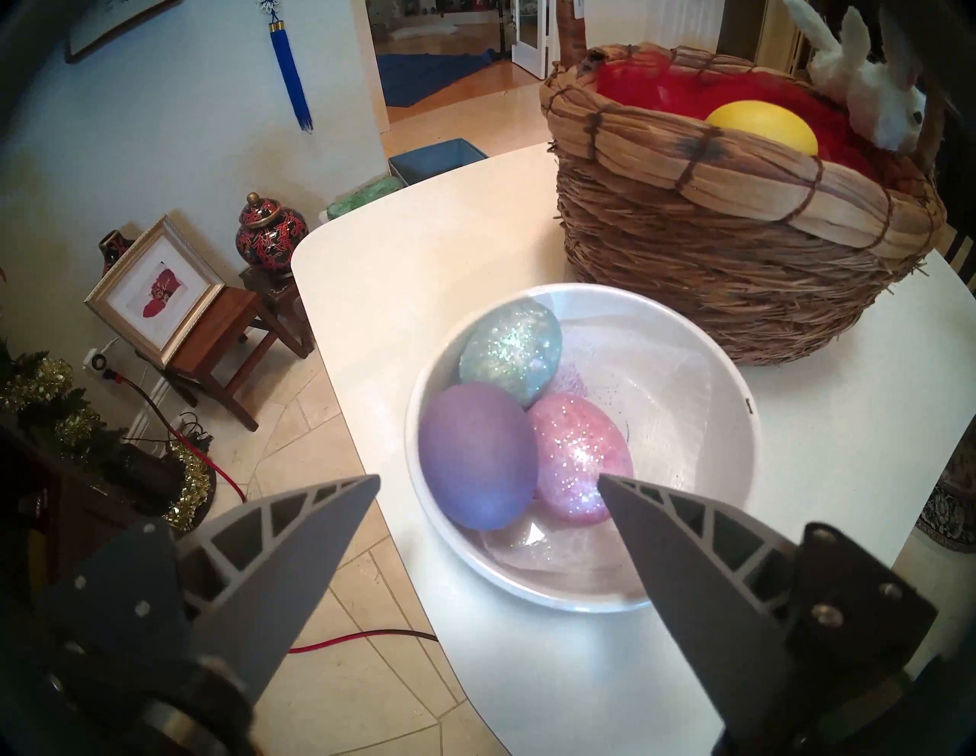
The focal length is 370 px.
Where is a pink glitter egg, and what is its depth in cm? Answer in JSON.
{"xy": [577, 447], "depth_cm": 13.0}
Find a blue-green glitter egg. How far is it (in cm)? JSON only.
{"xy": [511, 353], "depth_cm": 14.9}
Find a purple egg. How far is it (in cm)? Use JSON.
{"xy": [476, 458], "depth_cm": 11.2}
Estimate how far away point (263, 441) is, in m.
1.064
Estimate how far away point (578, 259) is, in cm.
22.6
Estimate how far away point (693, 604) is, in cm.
7.1
